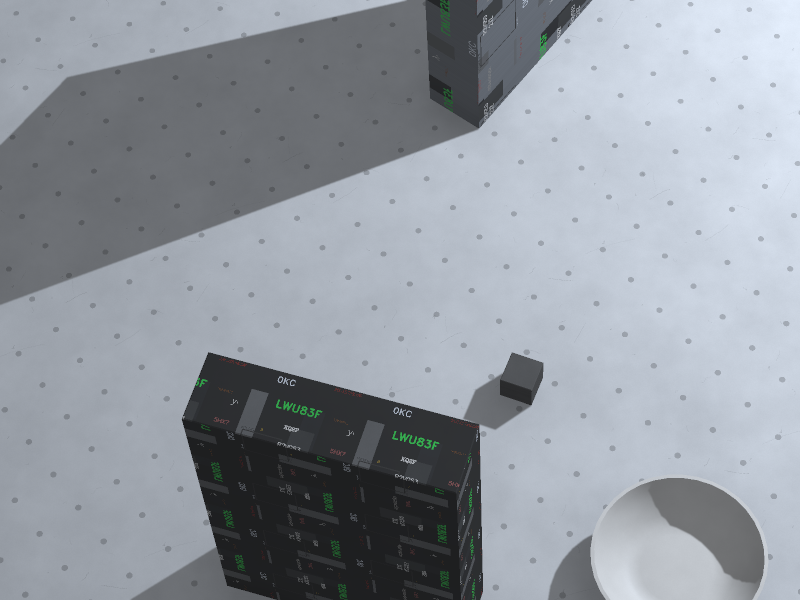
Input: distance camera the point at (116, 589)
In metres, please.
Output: ~1.92 m
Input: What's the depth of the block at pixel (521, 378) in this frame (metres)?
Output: ~1.96 m
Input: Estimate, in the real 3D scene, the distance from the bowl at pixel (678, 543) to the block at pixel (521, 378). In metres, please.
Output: ~0.19 m
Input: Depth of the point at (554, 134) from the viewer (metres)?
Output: ~2.11 m
